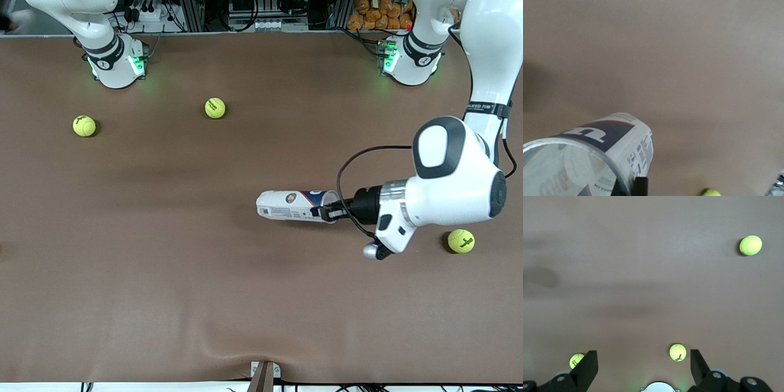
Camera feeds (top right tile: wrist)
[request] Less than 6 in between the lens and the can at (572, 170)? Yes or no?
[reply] no
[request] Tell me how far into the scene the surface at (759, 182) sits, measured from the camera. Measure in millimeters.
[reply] approx. 1294 mm
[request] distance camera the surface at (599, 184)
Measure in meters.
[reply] approx. 0.228 m
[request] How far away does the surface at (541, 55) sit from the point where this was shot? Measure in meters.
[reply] approx. 0.387 m
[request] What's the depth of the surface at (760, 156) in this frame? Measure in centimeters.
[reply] approx. 112.1 cm
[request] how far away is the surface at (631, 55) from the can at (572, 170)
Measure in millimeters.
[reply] approx. 293 mm
